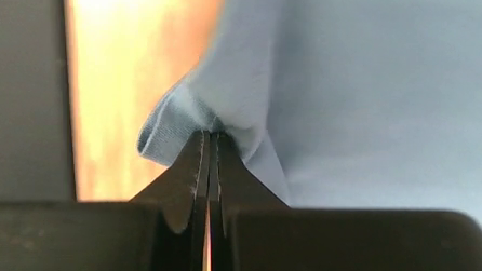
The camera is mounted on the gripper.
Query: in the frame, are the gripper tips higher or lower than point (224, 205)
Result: higher
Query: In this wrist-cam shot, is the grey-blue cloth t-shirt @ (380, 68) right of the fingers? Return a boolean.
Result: true
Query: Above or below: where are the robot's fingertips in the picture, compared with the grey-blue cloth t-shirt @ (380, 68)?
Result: below
